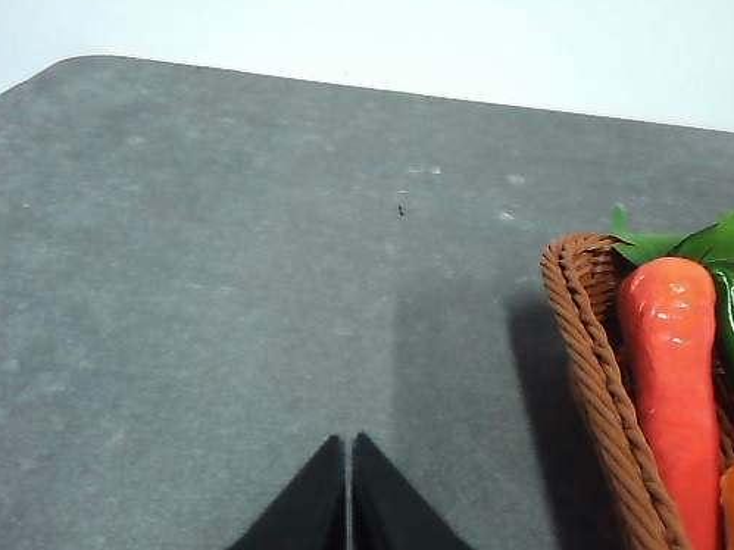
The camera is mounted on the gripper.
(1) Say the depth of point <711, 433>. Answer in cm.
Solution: It's 25.9 cm away.
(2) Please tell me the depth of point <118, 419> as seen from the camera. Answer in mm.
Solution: Roughly 284 mm.
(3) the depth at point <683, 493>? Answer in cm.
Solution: Approximately 24.0 cm.
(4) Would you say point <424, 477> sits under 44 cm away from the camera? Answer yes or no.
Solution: yes
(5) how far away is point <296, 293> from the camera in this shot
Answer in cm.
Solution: Estimated at 38.3 cm.
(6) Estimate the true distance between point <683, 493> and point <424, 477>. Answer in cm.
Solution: It comes to 9.7 cm.
